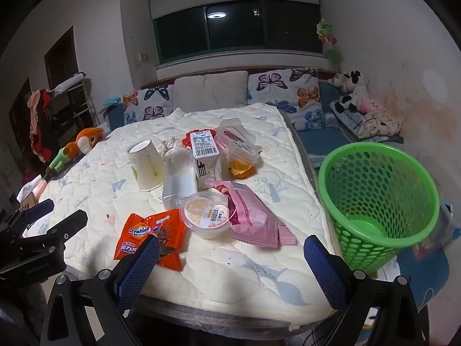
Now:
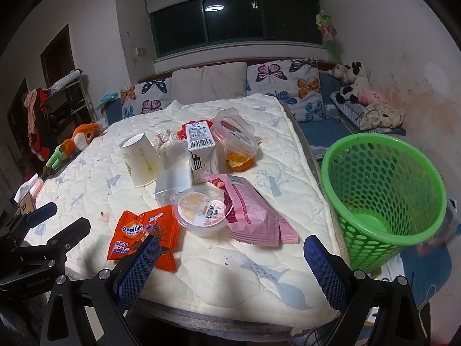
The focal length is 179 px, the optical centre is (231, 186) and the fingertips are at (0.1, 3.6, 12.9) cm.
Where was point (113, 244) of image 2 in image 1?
[120, 244]
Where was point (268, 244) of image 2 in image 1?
[268, 245]
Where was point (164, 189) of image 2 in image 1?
[170, 193]
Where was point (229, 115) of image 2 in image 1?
[232, 125]
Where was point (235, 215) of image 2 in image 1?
[238, 218]
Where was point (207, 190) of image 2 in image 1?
[211, 195]
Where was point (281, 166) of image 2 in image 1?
[281, 174]
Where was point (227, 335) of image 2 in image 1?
[228, 333]
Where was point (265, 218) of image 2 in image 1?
[265, 221]
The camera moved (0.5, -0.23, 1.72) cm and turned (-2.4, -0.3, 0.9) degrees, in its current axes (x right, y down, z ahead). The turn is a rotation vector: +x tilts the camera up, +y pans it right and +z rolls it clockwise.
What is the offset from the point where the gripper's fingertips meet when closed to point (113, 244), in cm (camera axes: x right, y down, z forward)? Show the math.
Match in image 1: (120, 244)
Lens distortion: too large to triangulate
Depth by eye ~ 19.3 cm
Right of the camera ~ -16.0 cm
Down from the camera ~ 7.8 cm
Offset = (right, down, depth) - fingertips = (-16.0, 7.8, 19.3) - (0.1, 3.6, 12.9) = (-16.1, 4.2, 6.4) cm
Between the fingers? no
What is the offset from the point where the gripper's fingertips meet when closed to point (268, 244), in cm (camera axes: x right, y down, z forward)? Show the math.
Match in image 1: (268, 245)
Lens distortion: small
Without the rotation = (268, 245) rotated by (2.4, 0.3, -0.9) degrees = (269, 236)
Disparity in y = 236 - 244 = -8 px, too small to triangulate
Depth by eye ~ 16.9 cm
Right of the camera ~ 3.7 cm
Down from the camera ~ 5.8 cm
Offset = (right, down, depth) - fingertips = (3.7, 5.8, 16.9) - (0.1, 3.6, 12.9) = (3.6, 2.2, 4.0) cm
Between the fingers? no
